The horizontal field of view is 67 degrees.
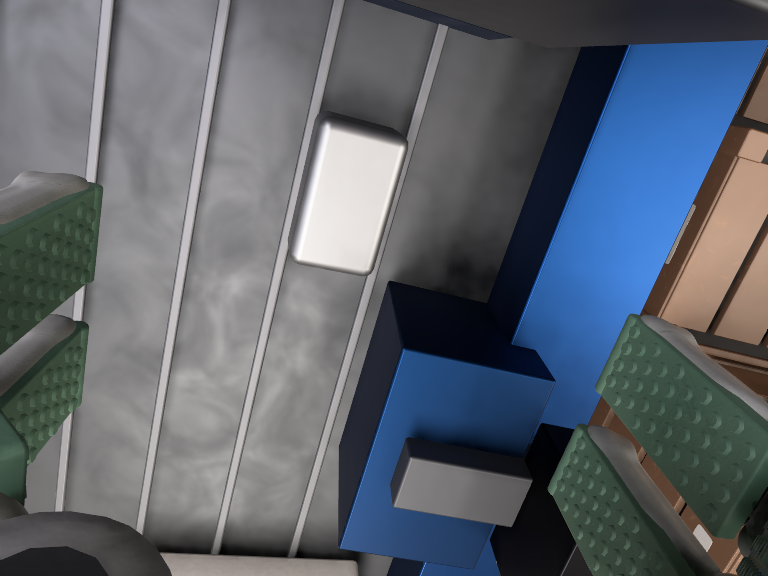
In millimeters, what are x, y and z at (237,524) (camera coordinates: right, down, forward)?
(-132, 213, 519)

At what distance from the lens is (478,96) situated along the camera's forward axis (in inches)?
15.56

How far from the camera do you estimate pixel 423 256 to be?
17.16 inches

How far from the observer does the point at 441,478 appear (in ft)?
1.156

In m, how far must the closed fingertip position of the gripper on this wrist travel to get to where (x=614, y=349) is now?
0.058

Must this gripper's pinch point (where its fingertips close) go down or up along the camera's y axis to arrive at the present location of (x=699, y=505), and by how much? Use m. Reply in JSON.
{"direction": "down", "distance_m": 0.022}

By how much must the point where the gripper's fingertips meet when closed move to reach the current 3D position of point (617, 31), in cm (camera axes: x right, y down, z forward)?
(9.2, -10.9, 8.4)

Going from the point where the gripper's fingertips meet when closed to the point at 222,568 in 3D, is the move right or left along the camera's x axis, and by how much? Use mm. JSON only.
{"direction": "left", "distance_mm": 135}

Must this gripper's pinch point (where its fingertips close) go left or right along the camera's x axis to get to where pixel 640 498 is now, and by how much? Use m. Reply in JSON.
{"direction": "right", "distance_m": 0.058}

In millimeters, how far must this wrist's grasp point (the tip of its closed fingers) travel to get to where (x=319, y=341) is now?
333

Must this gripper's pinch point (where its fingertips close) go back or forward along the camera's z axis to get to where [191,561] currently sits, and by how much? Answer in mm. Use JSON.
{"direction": "forward", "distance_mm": 379}

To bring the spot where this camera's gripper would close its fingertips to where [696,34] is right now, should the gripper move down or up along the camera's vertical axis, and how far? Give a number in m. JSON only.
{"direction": "up", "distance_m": 0.093}

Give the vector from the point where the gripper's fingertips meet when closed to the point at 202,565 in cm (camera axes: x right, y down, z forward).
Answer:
(-15.3, 22.8, 37.7)

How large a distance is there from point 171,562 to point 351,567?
158 mm

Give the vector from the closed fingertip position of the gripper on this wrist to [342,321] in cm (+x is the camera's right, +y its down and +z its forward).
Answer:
(-2.6, 1.1, 32.3)

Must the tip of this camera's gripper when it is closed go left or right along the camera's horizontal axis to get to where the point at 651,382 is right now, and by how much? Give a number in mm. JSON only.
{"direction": "right", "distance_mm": 60}

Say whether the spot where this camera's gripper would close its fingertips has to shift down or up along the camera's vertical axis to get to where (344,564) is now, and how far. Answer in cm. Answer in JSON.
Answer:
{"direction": "down", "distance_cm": 23.6}

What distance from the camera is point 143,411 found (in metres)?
0.469
